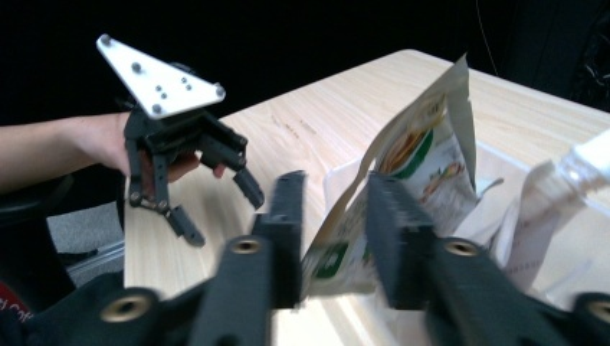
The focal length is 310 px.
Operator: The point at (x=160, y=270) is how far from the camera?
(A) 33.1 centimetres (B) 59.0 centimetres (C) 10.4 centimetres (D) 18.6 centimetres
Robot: A
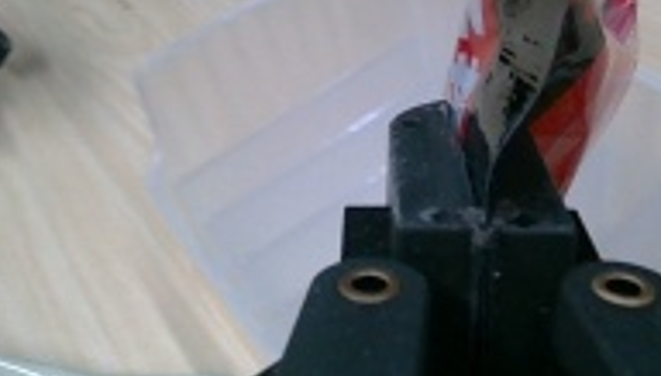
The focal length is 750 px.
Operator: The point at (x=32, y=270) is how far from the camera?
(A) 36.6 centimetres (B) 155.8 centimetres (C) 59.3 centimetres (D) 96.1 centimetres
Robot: A
